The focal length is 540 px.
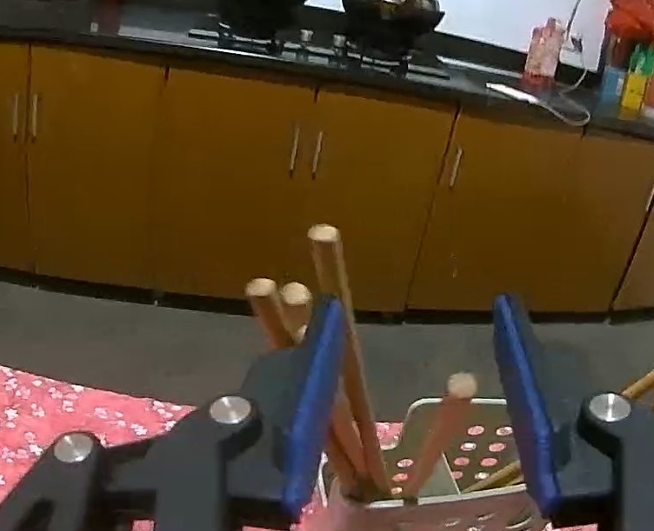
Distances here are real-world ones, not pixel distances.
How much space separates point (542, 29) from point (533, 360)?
1990 mm

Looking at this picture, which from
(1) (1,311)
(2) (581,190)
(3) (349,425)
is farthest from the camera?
(2) (581,190)

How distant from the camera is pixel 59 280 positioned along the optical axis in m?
1.56

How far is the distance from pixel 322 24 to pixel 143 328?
1.15m

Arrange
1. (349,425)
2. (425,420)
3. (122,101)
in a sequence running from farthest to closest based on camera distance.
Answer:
1. (122,101)
2. (425,420)
3. (349,425)

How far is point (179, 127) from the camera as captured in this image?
129.2 cm

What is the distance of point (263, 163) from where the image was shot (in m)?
1.37

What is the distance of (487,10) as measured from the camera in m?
1.75

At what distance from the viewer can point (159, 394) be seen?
1.28 metres

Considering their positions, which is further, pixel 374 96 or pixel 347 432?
pixel 374 96

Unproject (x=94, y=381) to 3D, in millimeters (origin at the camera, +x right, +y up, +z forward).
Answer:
(-598, -311, 1256)

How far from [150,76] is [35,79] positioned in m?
0.33

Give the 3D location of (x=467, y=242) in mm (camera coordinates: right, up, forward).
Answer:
(420, 64, 1568)

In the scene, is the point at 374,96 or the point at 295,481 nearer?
the point at 295,481

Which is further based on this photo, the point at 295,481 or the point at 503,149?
the point at 503,149

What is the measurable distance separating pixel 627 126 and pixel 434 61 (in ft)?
2.20

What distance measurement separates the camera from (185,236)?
145.3 cm

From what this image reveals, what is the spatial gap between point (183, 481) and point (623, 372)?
1.85 meters

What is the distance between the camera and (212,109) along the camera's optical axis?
127.9 cm

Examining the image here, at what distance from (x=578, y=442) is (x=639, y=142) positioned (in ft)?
5.64

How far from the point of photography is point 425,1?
4.580 feet

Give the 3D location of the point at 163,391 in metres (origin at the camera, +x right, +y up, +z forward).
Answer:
(-0.420, -0.326, 1.293)

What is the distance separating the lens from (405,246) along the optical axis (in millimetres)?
1547
